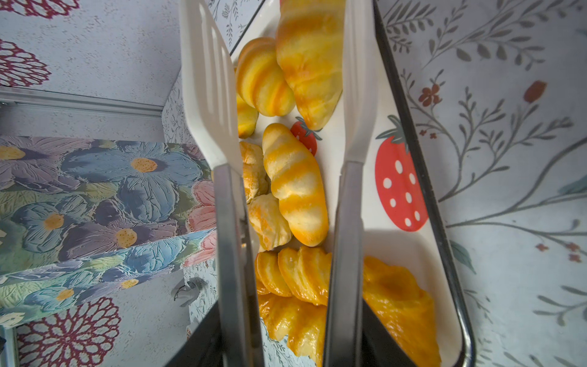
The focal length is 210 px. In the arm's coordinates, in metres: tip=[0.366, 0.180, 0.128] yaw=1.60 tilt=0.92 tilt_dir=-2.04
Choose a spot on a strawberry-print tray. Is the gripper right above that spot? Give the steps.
Strawberry-print tray: pixel (386, 248)
Going straight down, the gripper lands at: (390, 238)
Offset right in the image ≈ -0.002 m
Offset up in the image ≈ -0.009 m
Image right, in the arm's axes = (cos(yaw), sin(yaw)) = (cos(1.60), sin(1.60)) = (-0.029, 1.000)
Image up, in the arm's axes = (-sin(yaw), cos(yaw)) = (-1.000, -0.029)
Move = offset right × image right + offset up × image up = -0.002 × (-0.029, 1.000) + (-0.009) × (-1.000, -0.029) = (0.009, -0.002) m
Goal = tip + move = (0.366, 0.180) + (0.009, -0.002) = (0.375, 0.178) m
Length of the move = √(0.009² + (-0.002)²) = 0.009 m
Lined up (within 0.02 m)? 0.009 < 0.02, so yes
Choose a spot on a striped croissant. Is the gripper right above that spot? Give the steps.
Striped croissant: pixel (295, 184)
Going straight down, the gripper lands at: (390, 238)
Offset right in the image ≈ -0.075 m
Offset up in the image ≈ 0.037 m
Image right, in the arm's axes = (cos(yaw), sin(yaw)) = (cos(1.60), sin(1.60)) = (-0.029, 1.000)
Image up, in the arm's axes = (-sin(yaw), cos(yaw)) = (-1.000, -0.029)
Move = offset right × image right + offset up × image up = -0.075 × (-0.029, 1.000) + 0.037 × (-1.000, -0.029) = (-0.035, -0.076) m
Goal = tip + move = (0.366, 0.180) + (-0.035, -0.076) = (0.331, 0.104) m
Length of the move = √((-0.035)² + (-0.076)²) = 0.084 m
Lined up (within 0.02 m)? 0.084 ≥ 0.02, so no
